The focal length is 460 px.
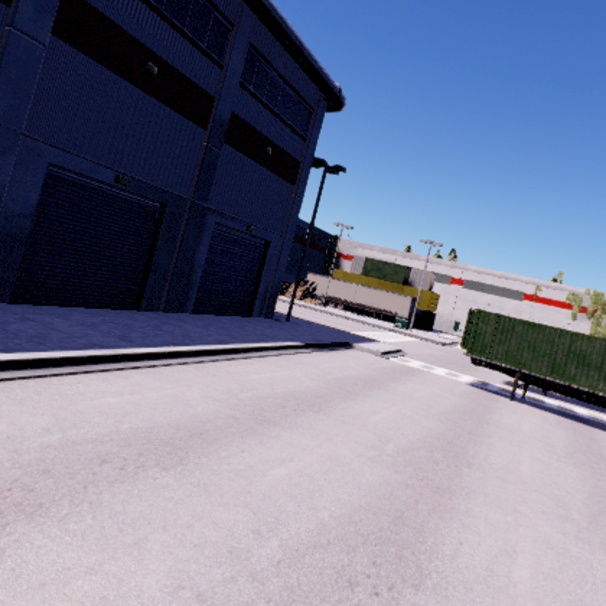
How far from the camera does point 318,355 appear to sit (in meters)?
20.1

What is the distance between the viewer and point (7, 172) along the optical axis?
13.9 metres

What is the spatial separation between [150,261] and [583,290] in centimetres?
6216

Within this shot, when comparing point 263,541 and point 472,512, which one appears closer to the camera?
point 263,541

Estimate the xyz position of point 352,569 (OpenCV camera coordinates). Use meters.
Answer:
(0.62, 3.04, 5.48)

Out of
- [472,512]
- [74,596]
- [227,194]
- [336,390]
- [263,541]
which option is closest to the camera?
[74,596]

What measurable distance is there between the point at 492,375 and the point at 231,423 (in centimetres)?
2257

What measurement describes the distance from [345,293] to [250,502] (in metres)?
55.6

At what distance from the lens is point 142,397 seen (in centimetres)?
993

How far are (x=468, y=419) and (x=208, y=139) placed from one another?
49.9 feet

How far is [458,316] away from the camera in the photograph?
69307 mm

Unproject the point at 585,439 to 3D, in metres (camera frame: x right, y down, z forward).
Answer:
(9.85, 4.73, 15.17)

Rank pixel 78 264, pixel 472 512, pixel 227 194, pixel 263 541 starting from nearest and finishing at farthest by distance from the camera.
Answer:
pixel 263 541 < pixel 472 512 < pixel 78 264 < pixel 227 194

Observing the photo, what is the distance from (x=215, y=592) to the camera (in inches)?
187

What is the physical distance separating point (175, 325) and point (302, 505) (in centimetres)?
1224

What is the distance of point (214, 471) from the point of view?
7292 mm

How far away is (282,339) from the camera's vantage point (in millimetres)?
20463

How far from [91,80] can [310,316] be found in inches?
1064

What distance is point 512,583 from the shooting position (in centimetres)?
575

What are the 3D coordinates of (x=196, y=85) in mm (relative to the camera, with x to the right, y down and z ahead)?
(-4168, -8849, 18938)

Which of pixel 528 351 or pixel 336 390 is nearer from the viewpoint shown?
pixel 336 390

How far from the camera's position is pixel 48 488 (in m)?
6.02

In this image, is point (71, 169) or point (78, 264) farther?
point (78, 264)
